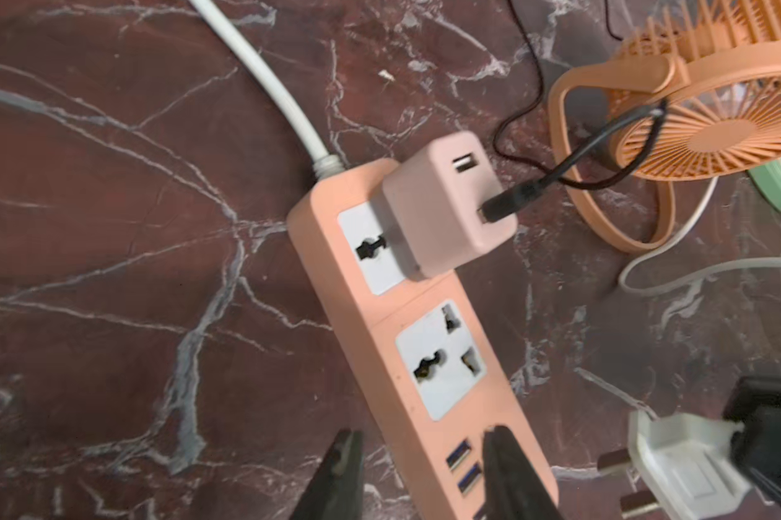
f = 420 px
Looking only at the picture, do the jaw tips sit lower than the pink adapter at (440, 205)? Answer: yes
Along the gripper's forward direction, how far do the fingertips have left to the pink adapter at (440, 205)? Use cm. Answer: 6.4 cm
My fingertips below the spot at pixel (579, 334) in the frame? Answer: yes
